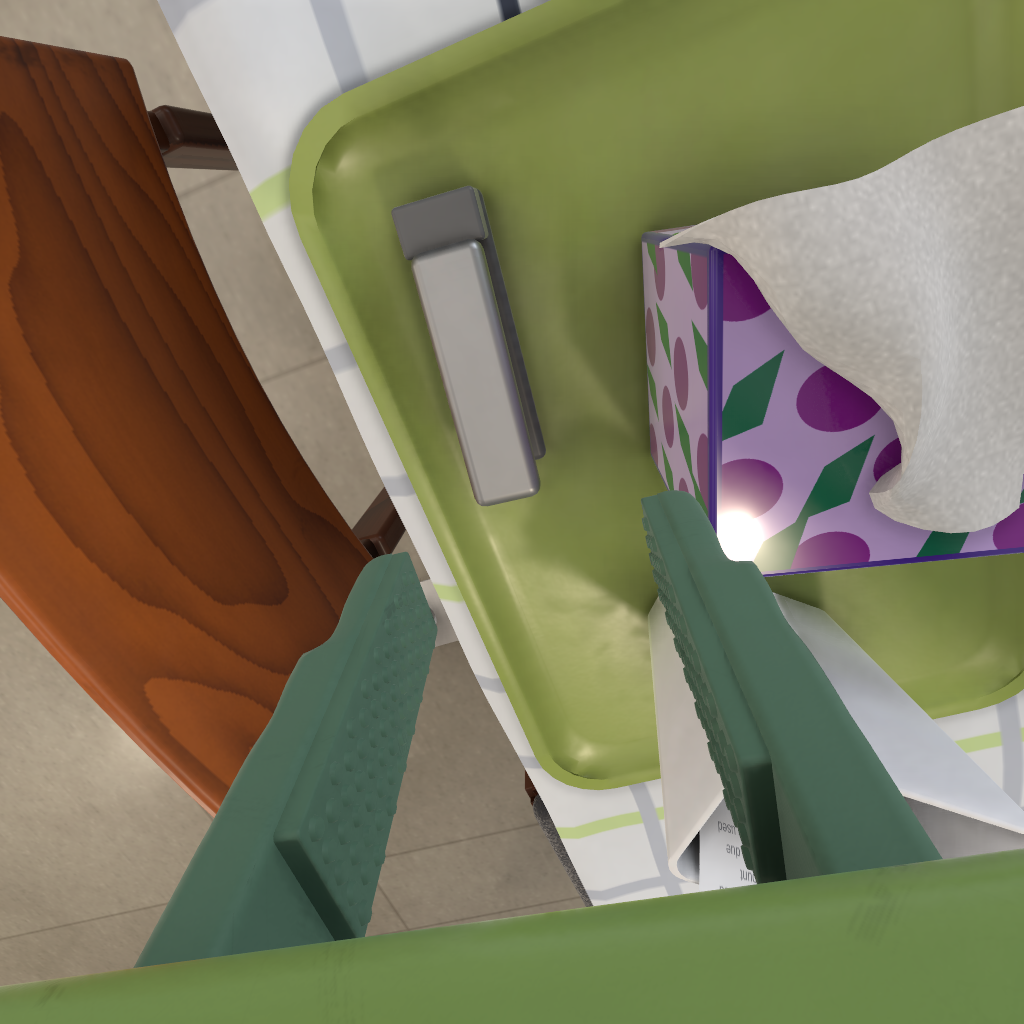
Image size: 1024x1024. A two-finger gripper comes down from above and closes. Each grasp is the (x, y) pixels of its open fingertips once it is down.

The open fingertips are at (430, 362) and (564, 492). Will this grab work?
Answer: No

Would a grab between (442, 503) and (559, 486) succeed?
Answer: No

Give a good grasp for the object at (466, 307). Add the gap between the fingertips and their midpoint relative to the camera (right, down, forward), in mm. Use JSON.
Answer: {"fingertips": [[421, 362], [534, 329]], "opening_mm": 53, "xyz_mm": [-15, -74, 278]}

